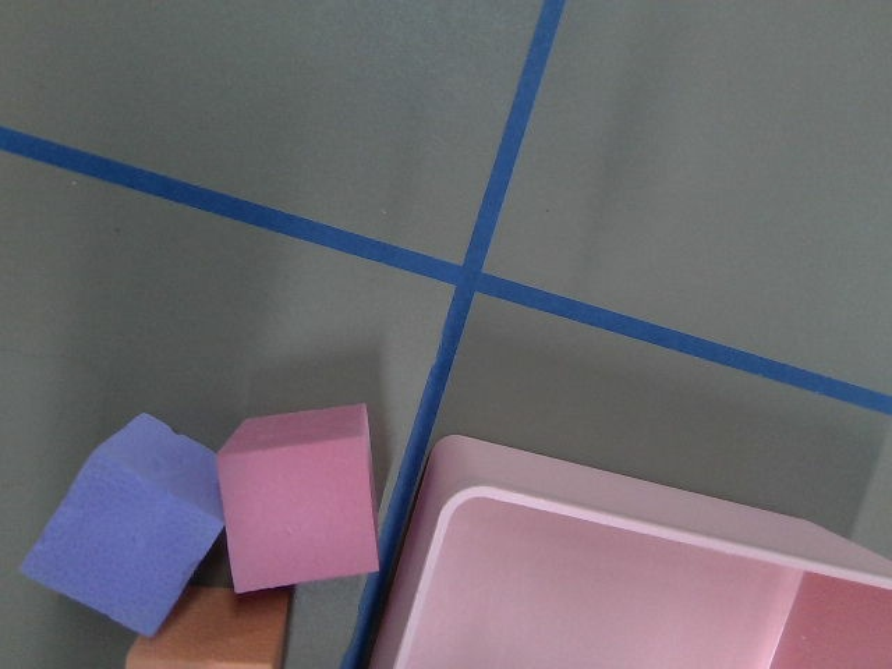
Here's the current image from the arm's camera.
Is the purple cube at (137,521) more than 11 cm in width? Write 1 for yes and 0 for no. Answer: 0
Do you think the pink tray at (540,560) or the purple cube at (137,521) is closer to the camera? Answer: the purple cube
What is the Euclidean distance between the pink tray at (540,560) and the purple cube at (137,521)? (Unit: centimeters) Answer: 19.7 cm
